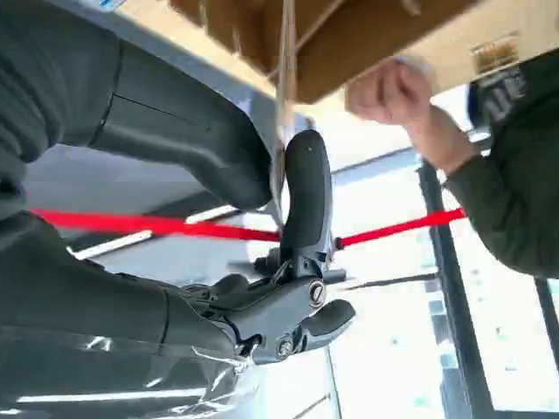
Input: depth from camera for the spot at [320, 32]
In cm, please.
Output: Somewhere near 25.5 cm.
Input: I'd like the distance from the camera to the spot at [475, 53]. In cm, please.
Output: Roughly 49.4 cm.
Input: Which one is more distant from the lens: the spot at [538, 216] or the spot at [258, 222]?
Output: That's the spot at [258, 222].
